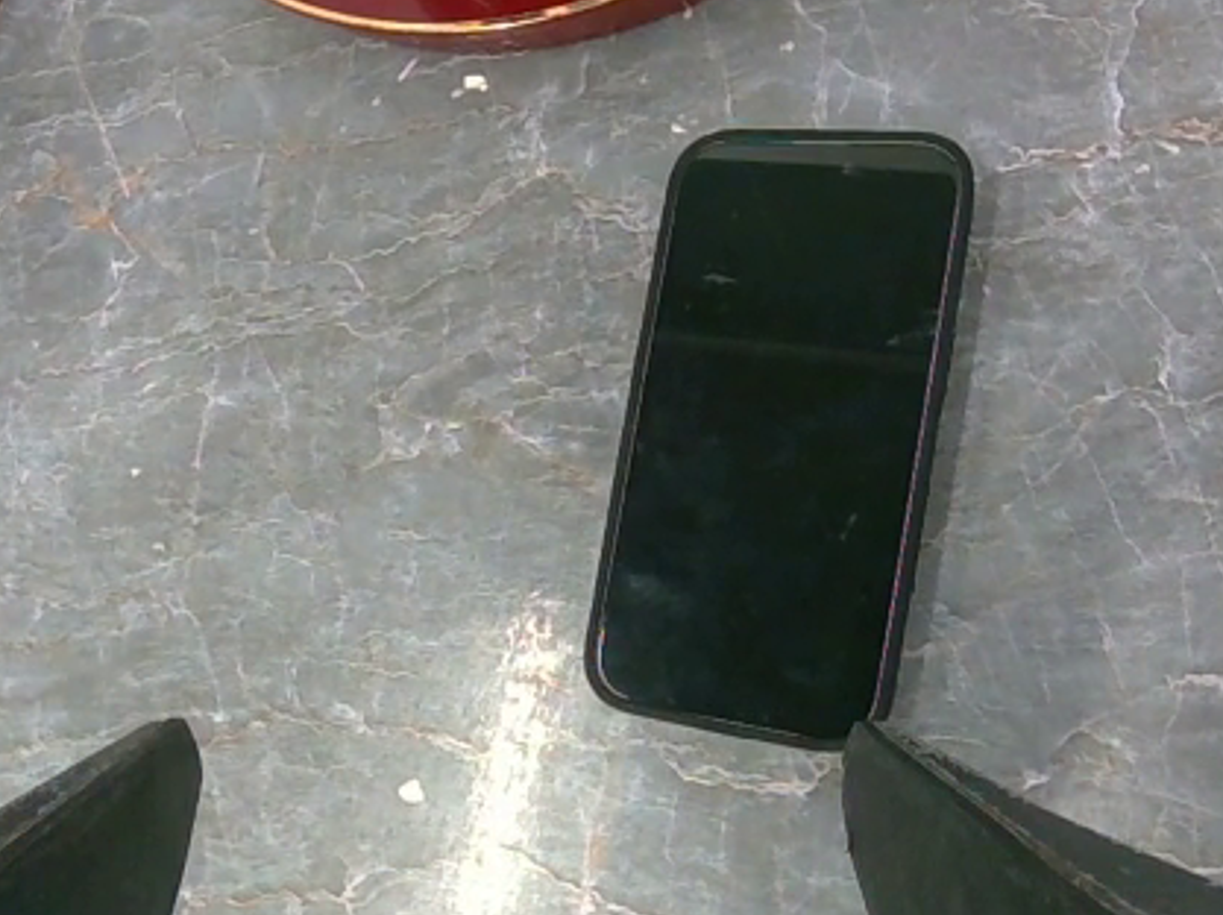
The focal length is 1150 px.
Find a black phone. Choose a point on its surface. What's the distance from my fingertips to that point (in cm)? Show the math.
Where the fingertips would meet: at (516, 750), depth ~ 14.9 cm
Black phone: at (761, 541), depth ~ 27.7 cm
Forward = object depth - fingertip depth = 27.7 - 14.9 = 12.8 cm
Right of the fingertips ~ 5.7 cm
Down from the fingertips ~ -3.2 cm
Straight-line distance = sqrt(forward**2 + right**2 + down**2) = sqrt(12.8**2 + 5.7**2 + (-3.2)**2) = 14.4 cm
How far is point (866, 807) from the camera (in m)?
0.14
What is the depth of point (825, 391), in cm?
27.6
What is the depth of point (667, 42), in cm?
31.1
